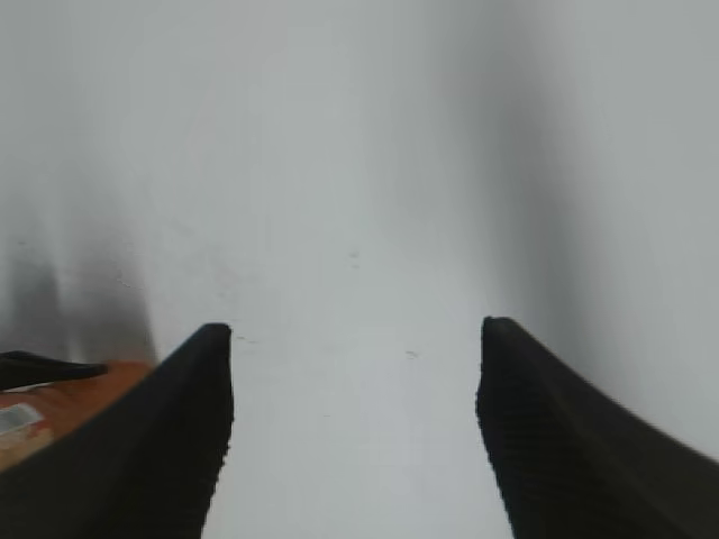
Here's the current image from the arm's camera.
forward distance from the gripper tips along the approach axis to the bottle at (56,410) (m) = 0.174
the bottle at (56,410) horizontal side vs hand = left
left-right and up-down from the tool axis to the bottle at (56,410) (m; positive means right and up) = [-0.181, -0.157]
